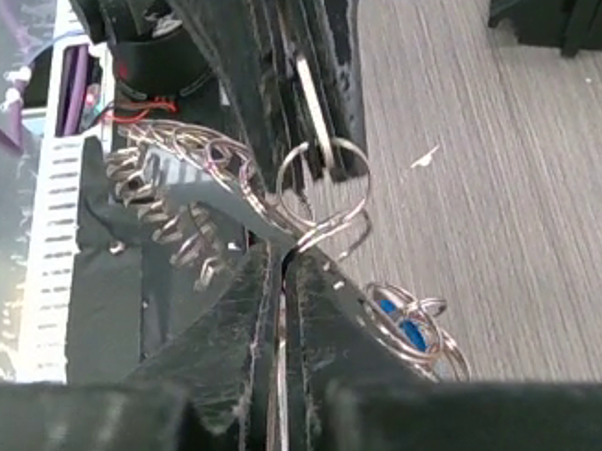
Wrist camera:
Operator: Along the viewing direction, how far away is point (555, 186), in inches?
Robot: Roughly 17 inches
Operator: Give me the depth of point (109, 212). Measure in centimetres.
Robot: Roughly 43 centimetres
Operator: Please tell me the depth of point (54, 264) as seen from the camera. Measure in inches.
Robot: Roughly 17 inches
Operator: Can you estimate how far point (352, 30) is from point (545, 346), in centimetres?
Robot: Roughly 30 centimetres
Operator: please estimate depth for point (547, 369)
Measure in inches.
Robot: Roughly 15 inches
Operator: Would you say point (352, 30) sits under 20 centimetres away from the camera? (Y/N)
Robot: Y
